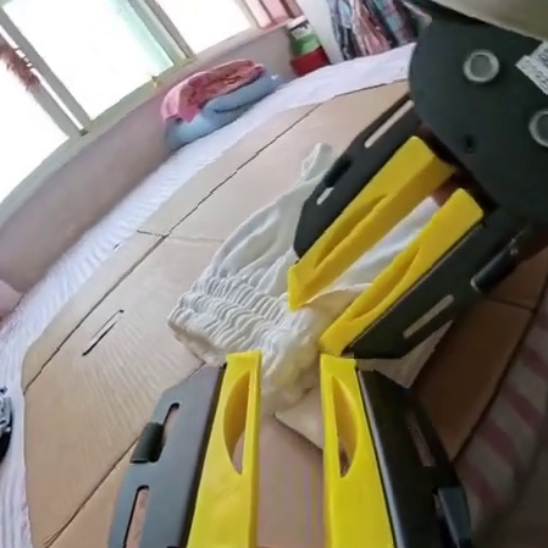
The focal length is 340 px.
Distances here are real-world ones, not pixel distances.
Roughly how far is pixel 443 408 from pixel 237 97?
256.0cm

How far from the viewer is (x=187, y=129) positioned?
98.08 inches

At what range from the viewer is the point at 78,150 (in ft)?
8.130

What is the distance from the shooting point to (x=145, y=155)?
274.4cm

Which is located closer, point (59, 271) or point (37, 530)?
point (37, 530)

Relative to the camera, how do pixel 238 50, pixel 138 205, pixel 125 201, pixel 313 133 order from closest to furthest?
pixel 313 133
pixel 138 205
pixel 125 201
pixel 238 50

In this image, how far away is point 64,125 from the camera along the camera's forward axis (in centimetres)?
257.9

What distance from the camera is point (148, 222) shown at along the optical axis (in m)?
1.262

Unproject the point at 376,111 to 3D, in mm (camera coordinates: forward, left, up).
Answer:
(932, -285, 478)

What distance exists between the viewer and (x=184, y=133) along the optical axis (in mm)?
2529

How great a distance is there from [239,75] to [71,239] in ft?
5.845

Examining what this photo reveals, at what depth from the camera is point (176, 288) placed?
68.0 cm

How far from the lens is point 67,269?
69.90 inches

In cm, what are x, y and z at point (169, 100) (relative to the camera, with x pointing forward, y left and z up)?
(243.3, 77.5, 134.1)

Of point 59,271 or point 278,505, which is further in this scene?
point 59,271

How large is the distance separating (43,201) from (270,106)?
1813 millimetres

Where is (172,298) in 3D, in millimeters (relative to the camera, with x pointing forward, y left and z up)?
(653, 197, -42)

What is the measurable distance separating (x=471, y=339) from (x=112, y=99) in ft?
11.269

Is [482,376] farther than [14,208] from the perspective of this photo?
No

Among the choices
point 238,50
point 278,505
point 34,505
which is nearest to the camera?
point 278,505

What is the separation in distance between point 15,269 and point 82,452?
8.060ft

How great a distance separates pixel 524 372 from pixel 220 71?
9.112ft

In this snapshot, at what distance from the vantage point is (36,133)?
8.058ft
